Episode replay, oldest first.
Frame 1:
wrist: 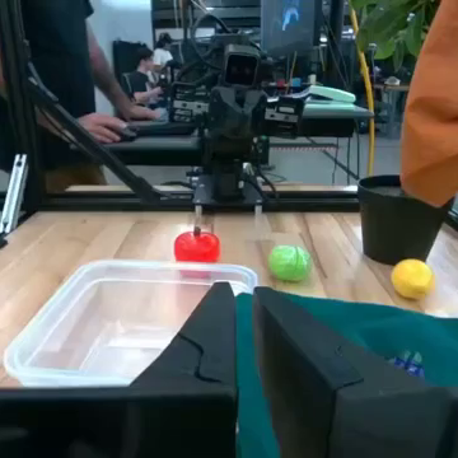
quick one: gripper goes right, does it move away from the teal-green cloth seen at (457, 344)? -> Nope.
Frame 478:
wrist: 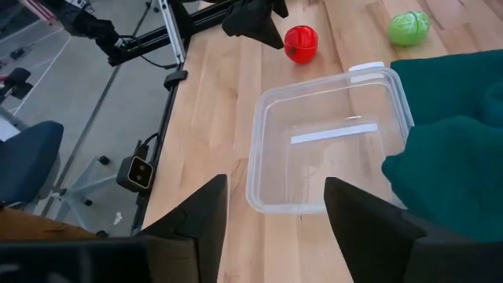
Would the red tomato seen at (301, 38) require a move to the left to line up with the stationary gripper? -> Yep.
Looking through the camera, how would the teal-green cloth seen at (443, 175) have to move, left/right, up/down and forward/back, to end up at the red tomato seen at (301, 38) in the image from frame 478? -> 5.9cm left, 19.6cm up, 22.9cm forward.
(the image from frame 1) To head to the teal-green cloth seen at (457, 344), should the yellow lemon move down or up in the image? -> Down.
